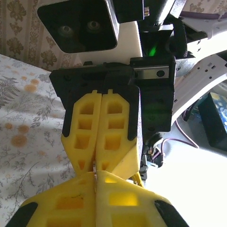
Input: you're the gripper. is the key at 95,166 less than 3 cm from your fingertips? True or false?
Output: True
